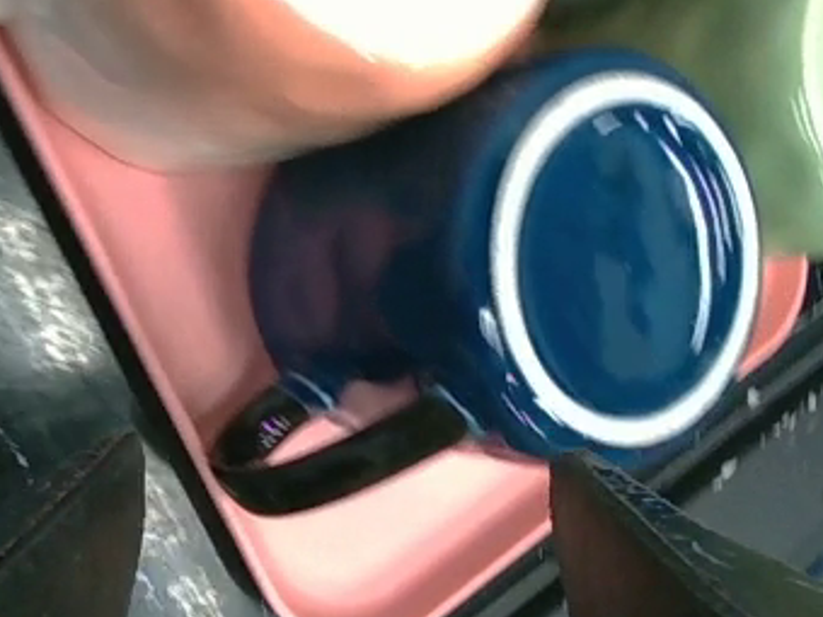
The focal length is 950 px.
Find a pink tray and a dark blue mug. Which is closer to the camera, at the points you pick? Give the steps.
Pink tray: at (369, 569), depth: about 25.2 cm
Dark blue mug: at (536, 250), depth: about 16.8 cm
Depths: 16.8 < 25.2
Closer to the camera: dark blue mug
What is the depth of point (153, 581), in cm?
22.5
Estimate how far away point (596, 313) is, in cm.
17.7
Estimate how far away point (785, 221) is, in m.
0.216
